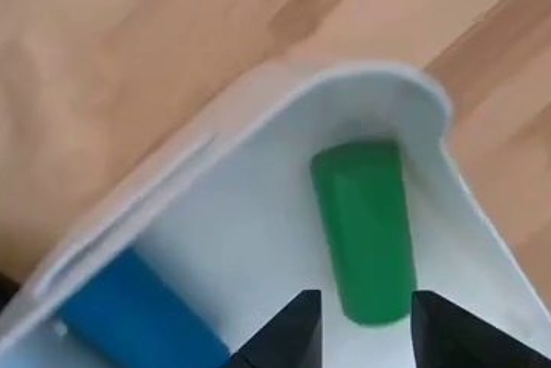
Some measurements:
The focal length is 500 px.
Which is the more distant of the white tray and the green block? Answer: I think the white tray.
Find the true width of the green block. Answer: Close to 2.8 cm.
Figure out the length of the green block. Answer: It's about 6.6 cm long.
